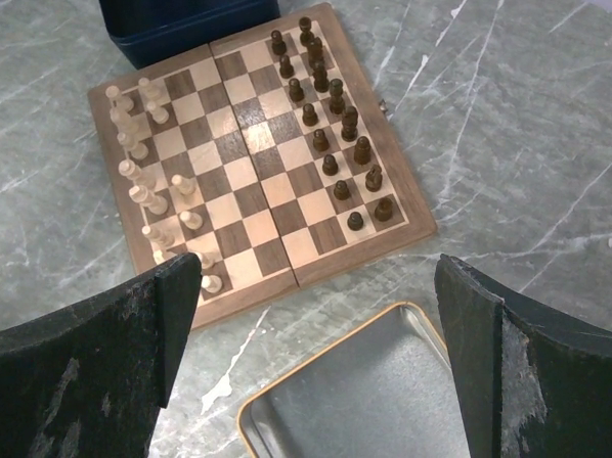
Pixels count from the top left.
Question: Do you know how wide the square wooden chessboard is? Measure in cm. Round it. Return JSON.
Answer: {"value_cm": 29}

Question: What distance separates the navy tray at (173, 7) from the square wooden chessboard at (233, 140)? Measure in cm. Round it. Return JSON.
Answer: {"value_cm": 21}

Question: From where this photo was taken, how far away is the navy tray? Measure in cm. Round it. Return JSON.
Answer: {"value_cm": 53}

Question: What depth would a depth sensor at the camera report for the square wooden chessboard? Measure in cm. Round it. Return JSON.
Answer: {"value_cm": 46}

